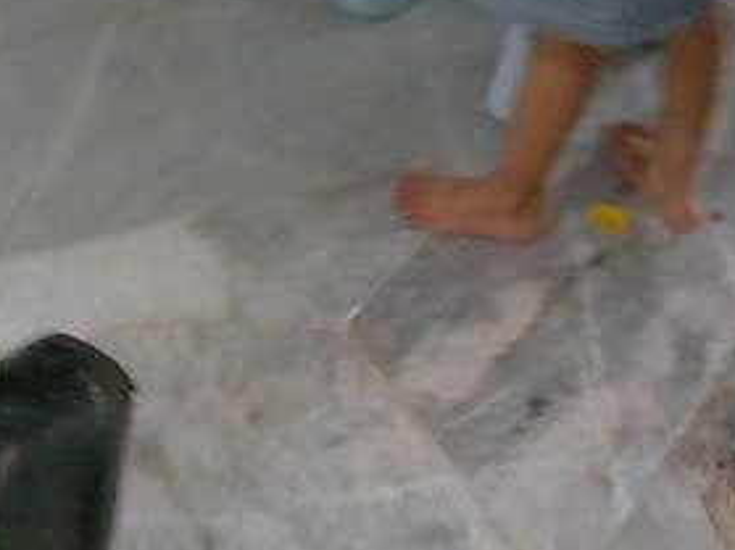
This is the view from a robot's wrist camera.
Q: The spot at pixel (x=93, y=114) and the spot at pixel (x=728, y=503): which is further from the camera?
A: The spot at pixel (x=93, y=114).
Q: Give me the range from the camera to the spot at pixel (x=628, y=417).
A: About 94.9 cm.
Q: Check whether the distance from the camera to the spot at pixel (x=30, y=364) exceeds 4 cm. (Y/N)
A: Y.
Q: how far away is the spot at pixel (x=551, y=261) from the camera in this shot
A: About 104.8 cm.
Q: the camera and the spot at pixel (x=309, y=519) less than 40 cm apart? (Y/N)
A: N.
